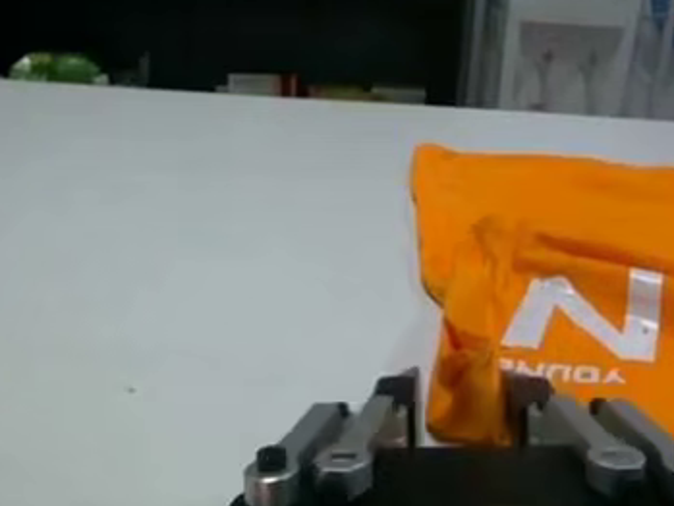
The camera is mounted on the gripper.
Can you tell how far the spot at pixel (371, 161) is from the camera, in cm? Number only. Answer: 44.8
Where along the depth axis is the spot at pixel (72, 217), counting from the camera, in cm? Number only. Answer: 36.4
Range to the spot at pixel (192, 338), in cm? Number only. Answer: 26.2
How far would I have to move to get from the spot at pixel (391, 228) to the spot at pixel (26, 364) in a straight line, in cm? Number only. Answer: 18.3
